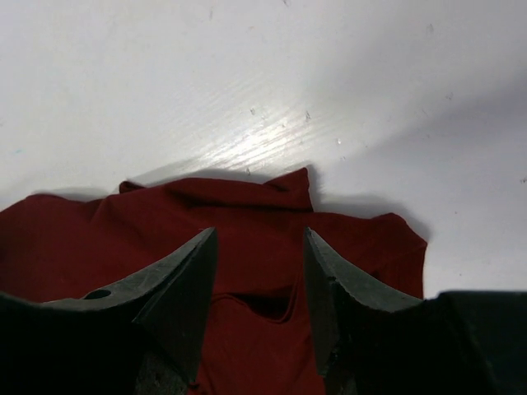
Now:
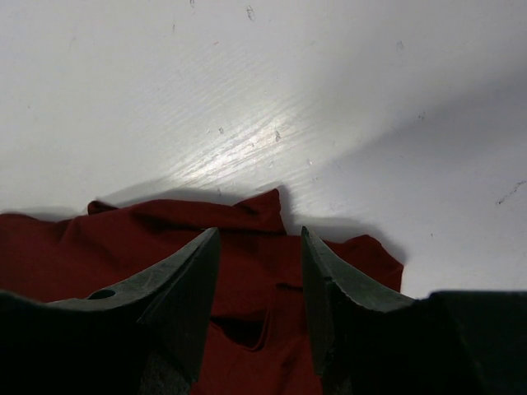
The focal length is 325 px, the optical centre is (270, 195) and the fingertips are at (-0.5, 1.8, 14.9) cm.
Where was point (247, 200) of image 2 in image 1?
[275, 179]
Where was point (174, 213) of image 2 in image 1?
[203, 191]
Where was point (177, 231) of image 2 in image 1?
[207, 208]
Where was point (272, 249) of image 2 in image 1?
[300, 225]
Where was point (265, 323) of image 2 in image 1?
[292, 296]
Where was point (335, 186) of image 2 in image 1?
[363, 165]
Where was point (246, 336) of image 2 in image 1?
[273, 309]
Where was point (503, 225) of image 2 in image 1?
out of view
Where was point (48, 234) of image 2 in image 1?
[80, 214]
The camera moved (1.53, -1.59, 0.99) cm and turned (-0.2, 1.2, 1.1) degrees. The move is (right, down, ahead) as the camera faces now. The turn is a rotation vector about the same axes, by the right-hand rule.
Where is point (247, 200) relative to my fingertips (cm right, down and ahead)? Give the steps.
In image 1: (275, 179)
Lens distortion: small
Corrected for the turn = (275, 179) rotated by (0.2, -1.2, -1.1) degrees = (268, 178)
Parallax in y = 178 - 200 = -22 px
Pixels from centre = 178 - 195 = -17 px
Depth = (focal length × move down - pixels from centre × move ahead) / parallax = (325 × (-1.59) - (-17) × 0.99) / (-22) = (-516.75 - (-16.83)) / (-22) = -499.92 / (-22) = 22.7 cm
Right of the camera = (x - centre x) × depth / focal length = (247 - 270) × 22.7 / 325 = -1.6 cm
Down from the camera = (y - centre y) × depth / focal length = (200 - 195) × 22.7 / 325 = 0.3 cm
Offset = (right, down, depth) - fingertips = (-1.6, 0.3, 22.7) - (-0.5, 1.8, 14.9) = (-1.1, -1.5, 7.8) cm
Between the fingers? no
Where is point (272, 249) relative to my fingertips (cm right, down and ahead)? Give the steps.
In image 1: (300, 225)
Lens distortion: small
Corrected for the turn = (300, 225) rotated by (0.2, -1.2, -1.1) degrees = (294, 223)
Parallax in y = 223 - 249 = -26 px
Pixels from centre = 223 - 195 = 28 px
Depth = (focal length × move down - pixels from centre × move ahead) / parallax = (325 × (-1.59) - 28 × 0.99) / (-26) = (-516.75 - 27.72) / (-26) = -544.47 / (-26) = 20.9 cm
Right of the camera = (x - centre x) × depth / focal length = (272 - 270) × 20.9 / 325 = 0.1 cm
Down from the camera = (y - centre y) × depth / focal length = (249 - 195) × 20.9 / 325 = 3.5 cm
Offset = (right, down, depth) - fingertips = (0.1, 3.5, 20.9) - (-0.5, 1.8, 14.9) = (0.6, 1.7, 6.0) cm
Between the fingers? no
